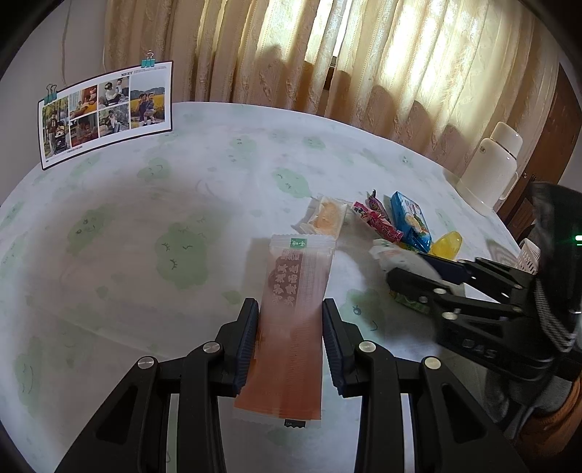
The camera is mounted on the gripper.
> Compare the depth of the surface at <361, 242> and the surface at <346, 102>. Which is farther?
the surface at <346, 102>
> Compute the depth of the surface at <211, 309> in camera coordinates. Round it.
14 centimetres
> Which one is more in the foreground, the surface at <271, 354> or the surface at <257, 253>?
the surface at <271, 354>
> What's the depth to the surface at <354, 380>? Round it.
6 centimetres
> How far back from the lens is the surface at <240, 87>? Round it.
66 centimetres
